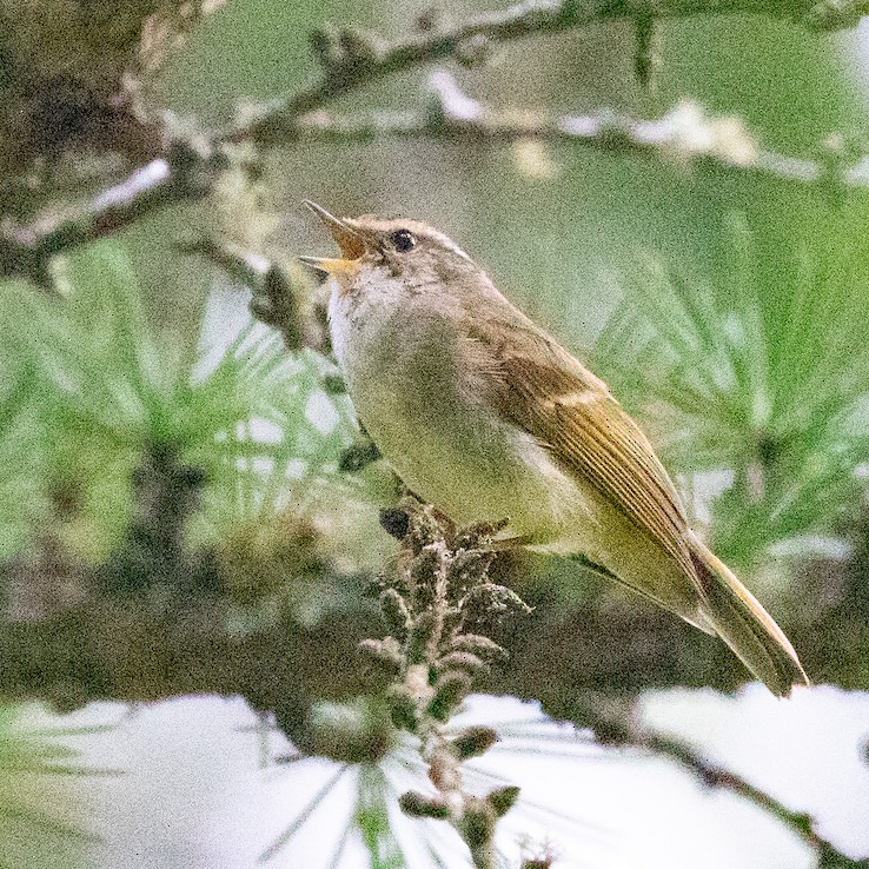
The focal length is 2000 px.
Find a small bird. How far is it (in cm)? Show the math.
Position in the image: (517, 430)
Endpoints: (310, 205), (801, 684)
Apparent span = √((801 - 310)² + (684 - 205)²) = 686 px
True span ≈ 9.5 cm
Distance from the camera = focal length · true span / apparent span = 2000 · 9.5 / 686 = 27.7 cm
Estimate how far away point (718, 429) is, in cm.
27.5
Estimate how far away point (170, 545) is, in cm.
28.1
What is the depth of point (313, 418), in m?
0.290
